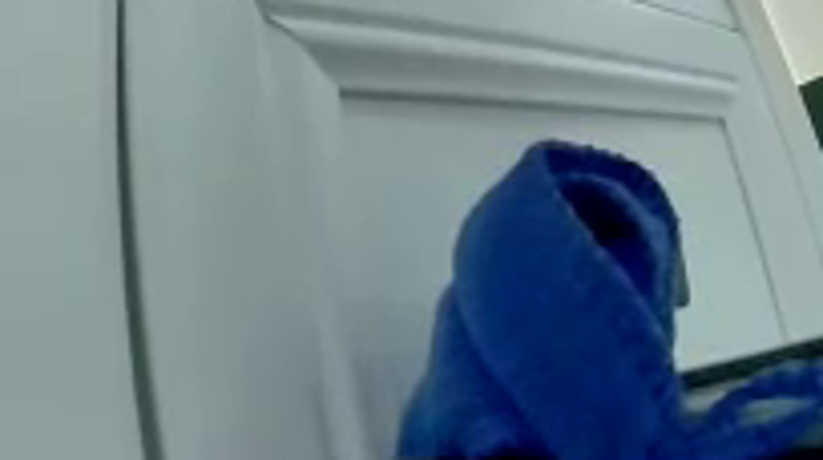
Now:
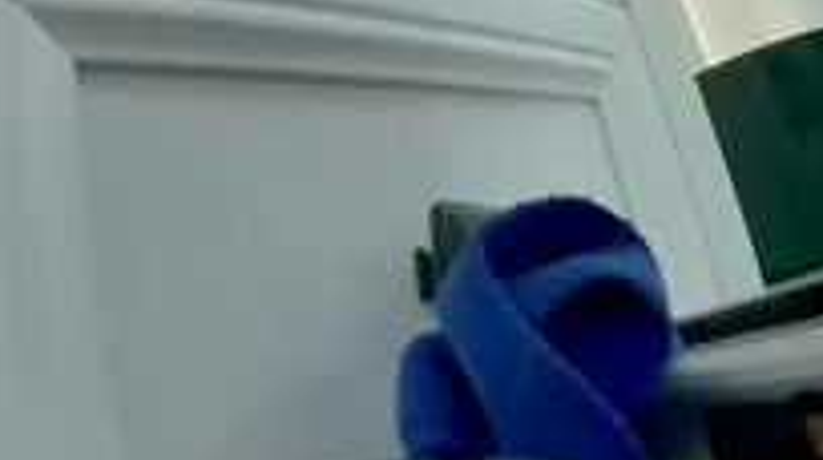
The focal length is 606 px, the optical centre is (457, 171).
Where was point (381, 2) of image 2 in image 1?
[549, 35]
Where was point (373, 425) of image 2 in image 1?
hidden
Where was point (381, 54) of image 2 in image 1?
[551, 81]
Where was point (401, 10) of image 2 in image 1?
[565, 42]
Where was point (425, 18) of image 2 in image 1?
[583, 48]
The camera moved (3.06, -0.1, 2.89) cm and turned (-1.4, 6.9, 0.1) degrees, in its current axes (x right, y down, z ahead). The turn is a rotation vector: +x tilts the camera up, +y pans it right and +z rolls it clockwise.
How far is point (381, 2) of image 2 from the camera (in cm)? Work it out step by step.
In image 1: (549, 35)
Lens distortion: small
Without the rotation = (549, 35) rotated by (1.4, -6.9, -0.1) degrees = (475, 21)
Shift in x = 475 - 381 = 94 px
Pixels from centre = 475 - 457 = 18 px
Depth = (focal length × move right - pixels from centre × move ahead) / shift = (606 × 3.06 - 18 × 2.89) / 94 = (1854.36 - 52.02) / 94 = 1802.34 / 94 = 19.2 cm
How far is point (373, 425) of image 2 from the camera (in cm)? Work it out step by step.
In image 1: hidden, so can't triangulate
Depth ≈ 14.1 cm
